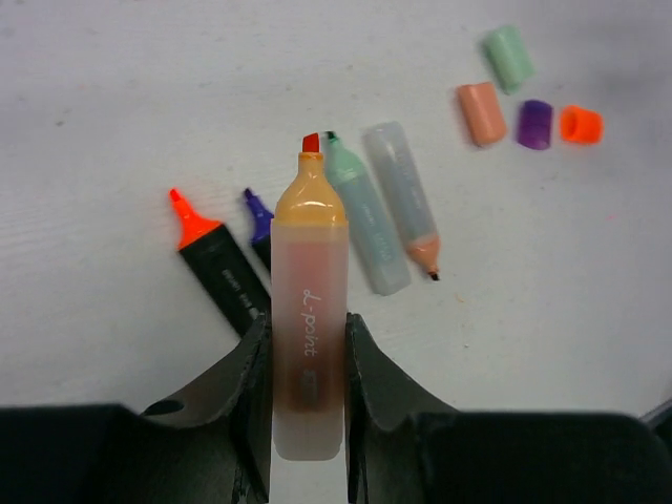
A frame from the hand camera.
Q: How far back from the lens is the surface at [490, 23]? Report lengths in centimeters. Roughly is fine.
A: Somewhere near 30cm.
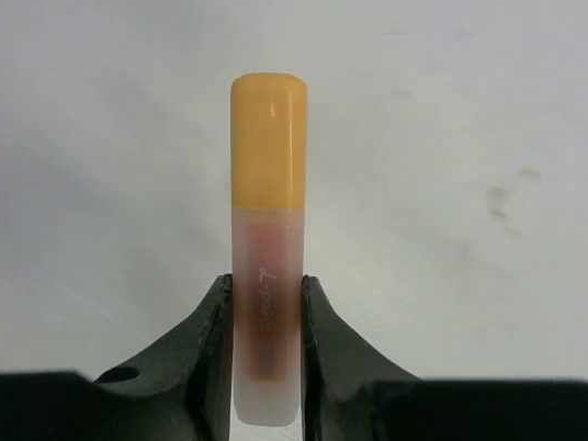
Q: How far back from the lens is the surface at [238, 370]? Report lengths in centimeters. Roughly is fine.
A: Somewhere near 14cm.
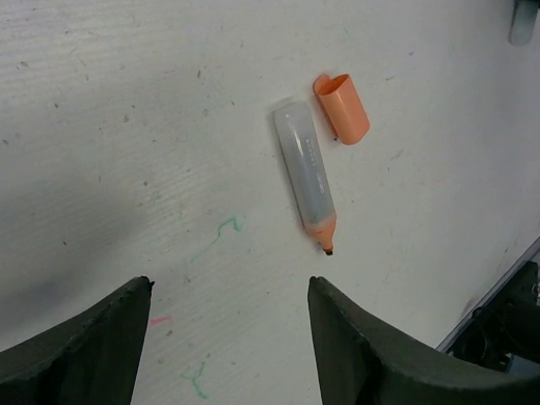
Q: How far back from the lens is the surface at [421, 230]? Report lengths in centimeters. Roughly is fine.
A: Somewhere near 36cm.
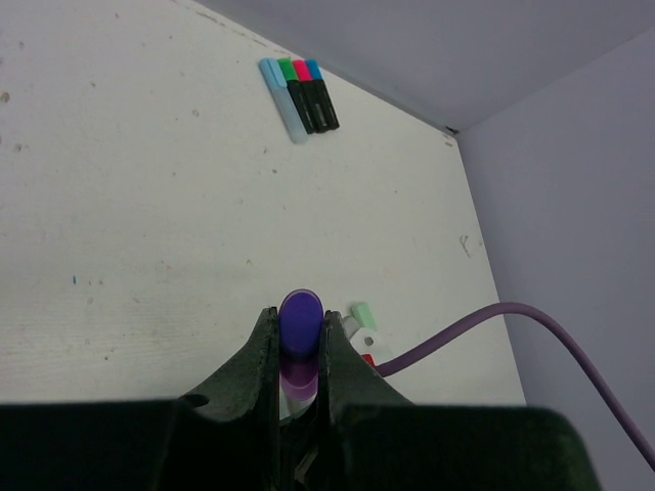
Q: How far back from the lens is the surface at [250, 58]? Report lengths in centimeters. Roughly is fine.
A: Somewhere near 51cm.
